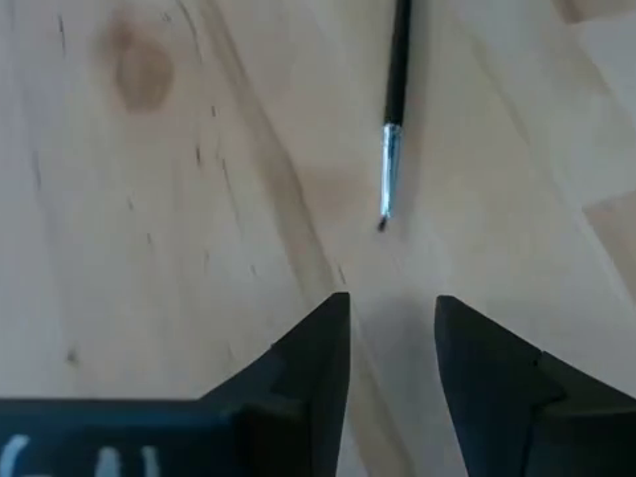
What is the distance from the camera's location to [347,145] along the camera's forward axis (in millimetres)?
141

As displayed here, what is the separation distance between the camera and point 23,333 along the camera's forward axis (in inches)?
4.53

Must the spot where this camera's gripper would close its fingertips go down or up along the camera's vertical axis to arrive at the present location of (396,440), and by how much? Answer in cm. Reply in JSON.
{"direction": "down", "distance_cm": 3.3}

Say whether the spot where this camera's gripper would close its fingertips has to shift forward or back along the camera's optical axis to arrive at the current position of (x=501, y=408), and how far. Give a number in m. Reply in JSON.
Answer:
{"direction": "back", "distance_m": 0.041}

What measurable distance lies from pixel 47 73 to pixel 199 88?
46 mm

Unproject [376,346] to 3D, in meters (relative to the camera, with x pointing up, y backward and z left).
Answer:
(-0.030, -0.118, -0.017)

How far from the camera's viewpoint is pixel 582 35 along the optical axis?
0.549ft

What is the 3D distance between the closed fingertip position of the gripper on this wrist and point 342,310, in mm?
23

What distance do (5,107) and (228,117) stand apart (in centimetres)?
6.5

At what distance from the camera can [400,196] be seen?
0.14 metres

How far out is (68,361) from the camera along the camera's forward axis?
113mm

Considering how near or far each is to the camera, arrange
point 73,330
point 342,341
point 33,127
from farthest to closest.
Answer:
point 33,127
point 73,330
point 342,341

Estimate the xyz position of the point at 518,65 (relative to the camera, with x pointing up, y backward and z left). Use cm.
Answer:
(6.7, -15.9, -7.8)

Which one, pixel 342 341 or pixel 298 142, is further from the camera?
pixel 298 142

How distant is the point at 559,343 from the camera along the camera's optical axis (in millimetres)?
121

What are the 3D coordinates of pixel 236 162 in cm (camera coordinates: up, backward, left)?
(2.4, -13.6, 2.5)

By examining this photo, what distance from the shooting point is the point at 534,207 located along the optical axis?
137mm

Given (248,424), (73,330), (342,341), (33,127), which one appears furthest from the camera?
(33,127)

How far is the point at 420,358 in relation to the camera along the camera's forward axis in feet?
0.39

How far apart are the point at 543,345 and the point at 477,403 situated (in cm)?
5.8

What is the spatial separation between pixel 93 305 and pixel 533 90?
0.16 meters

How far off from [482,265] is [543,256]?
2.2 cm

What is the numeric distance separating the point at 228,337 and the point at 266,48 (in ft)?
0.33

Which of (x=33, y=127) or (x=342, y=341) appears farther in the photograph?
(x=33, y=127)

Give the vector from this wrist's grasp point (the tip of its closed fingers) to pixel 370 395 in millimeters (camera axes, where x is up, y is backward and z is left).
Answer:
(-22, -6, 7)

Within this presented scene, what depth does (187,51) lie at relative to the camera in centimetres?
15.0

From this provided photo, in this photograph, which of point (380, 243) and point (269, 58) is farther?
point (269, 58)
